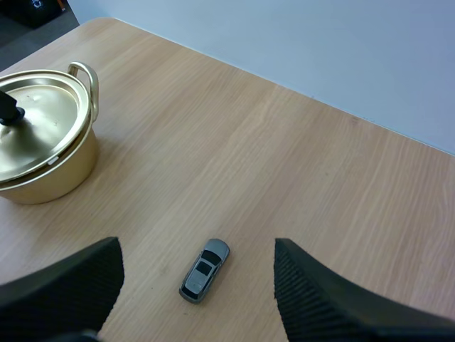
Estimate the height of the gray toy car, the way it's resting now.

It stands 2.2 cm high.

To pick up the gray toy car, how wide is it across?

Close to 2.4 cm.

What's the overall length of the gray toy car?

It's 6.7 cm long.

